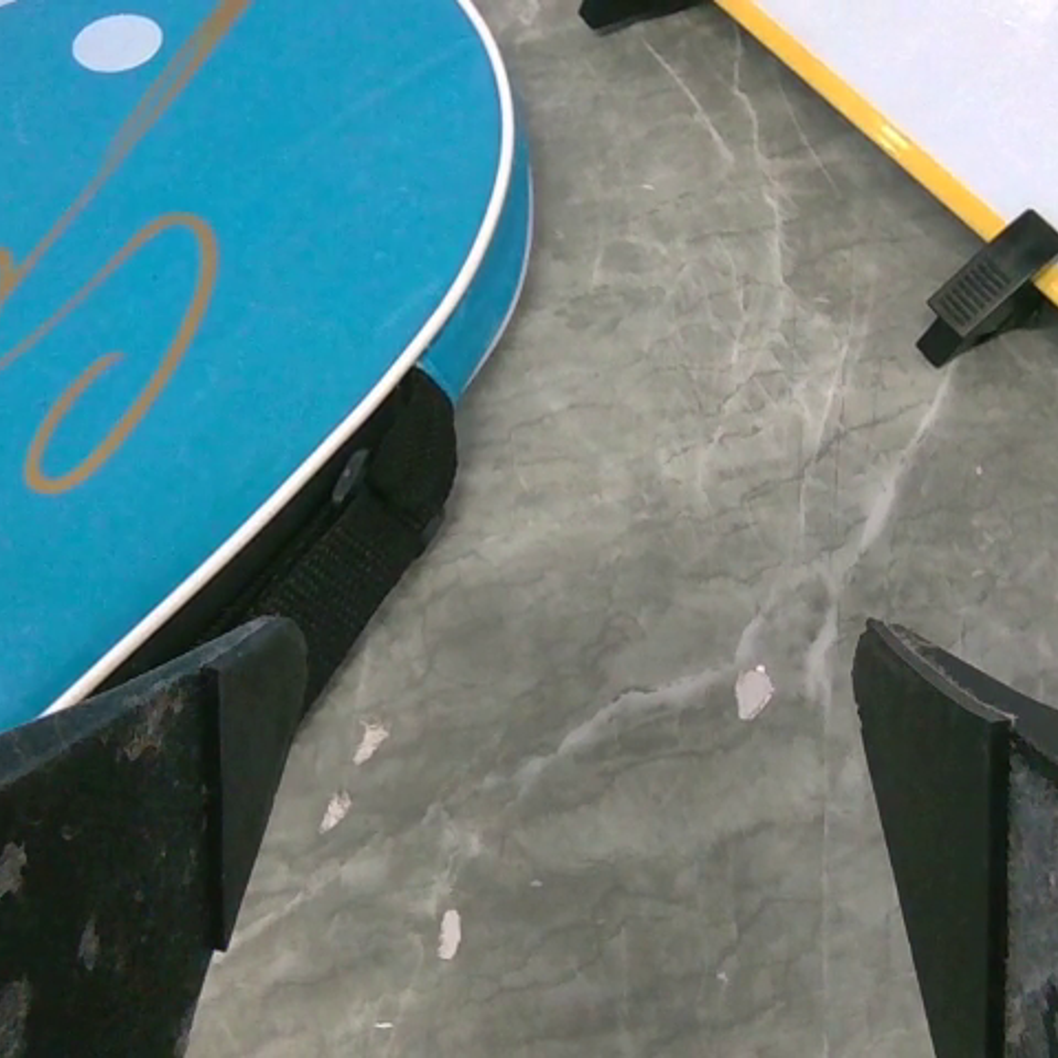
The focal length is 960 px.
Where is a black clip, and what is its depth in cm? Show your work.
Location: (986, 285)
Opposite edges: (925, 356), (1057, 232)
Span in the image = sqrt((1057 - 925)**2 + (356 - 232)**2) = 181 px
True span ~ 4.1 cm
Distance from the camera = focal length * true span / span in the image = 960 * 4.1 / 181 = 21.7 cm
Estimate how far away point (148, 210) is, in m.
0.21
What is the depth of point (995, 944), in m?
0.10
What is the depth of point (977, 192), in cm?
23.3
